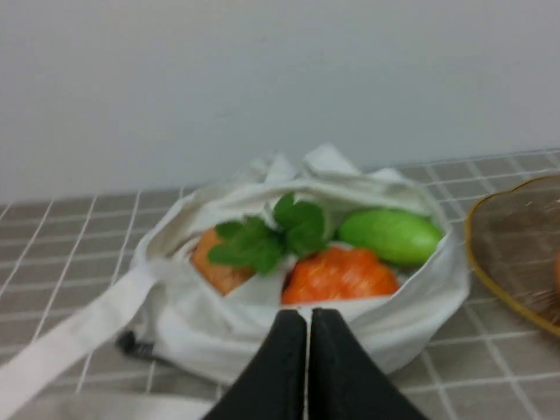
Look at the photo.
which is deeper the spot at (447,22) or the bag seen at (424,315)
The spot at (447,22)
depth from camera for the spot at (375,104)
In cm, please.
57 centimeters
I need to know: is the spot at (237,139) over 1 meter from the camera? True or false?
False
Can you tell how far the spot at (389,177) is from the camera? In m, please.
0.38 meters
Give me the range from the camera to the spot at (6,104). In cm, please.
52 centimeters
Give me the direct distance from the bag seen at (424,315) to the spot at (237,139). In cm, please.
32 centimeters
